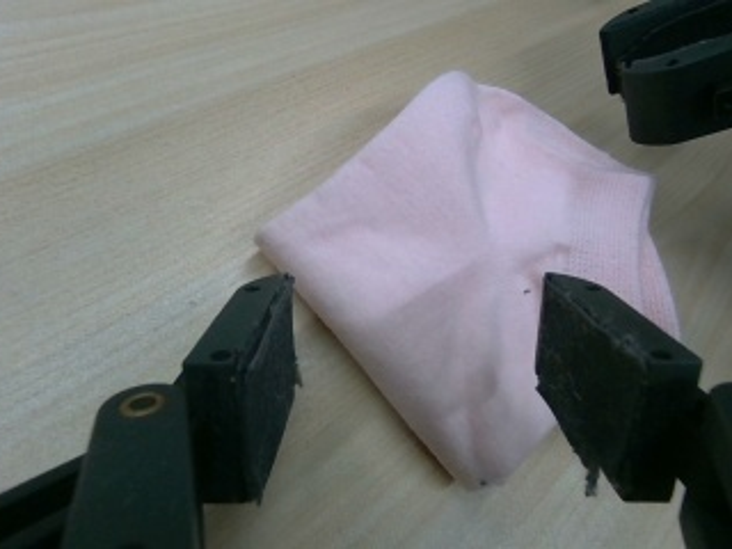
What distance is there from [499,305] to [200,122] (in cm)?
9.5

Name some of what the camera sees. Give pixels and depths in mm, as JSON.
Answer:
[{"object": "sock", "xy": [463, 261], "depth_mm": 112}]

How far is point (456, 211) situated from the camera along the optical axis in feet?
0.399

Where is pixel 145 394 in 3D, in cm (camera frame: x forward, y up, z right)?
(6.7, -1.6, -2.9)

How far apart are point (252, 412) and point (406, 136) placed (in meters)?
0.069

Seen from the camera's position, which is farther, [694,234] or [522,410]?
[694,234]

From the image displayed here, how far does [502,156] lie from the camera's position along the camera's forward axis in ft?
0.456

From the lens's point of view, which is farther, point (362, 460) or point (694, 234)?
point (694, 234)

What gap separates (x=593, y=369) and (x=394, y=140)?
6.4 centimetres

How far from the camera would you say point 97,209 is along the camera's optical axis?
4.75 inches

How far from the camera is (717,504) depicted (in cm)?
5.9

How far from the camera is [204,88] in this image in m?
0.144

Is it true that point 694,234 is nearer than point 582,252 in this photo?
No

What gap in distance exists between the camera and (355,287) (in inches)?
4.67

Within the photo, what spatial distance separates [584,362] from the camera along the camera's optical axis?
0.256ft

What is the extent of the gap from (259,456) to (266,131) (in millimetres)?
99

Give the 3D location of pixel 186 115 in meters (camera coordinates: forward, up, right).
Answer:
(0.139, 0.044, -0.050)

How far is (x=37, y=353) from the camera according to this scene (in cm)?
10.5
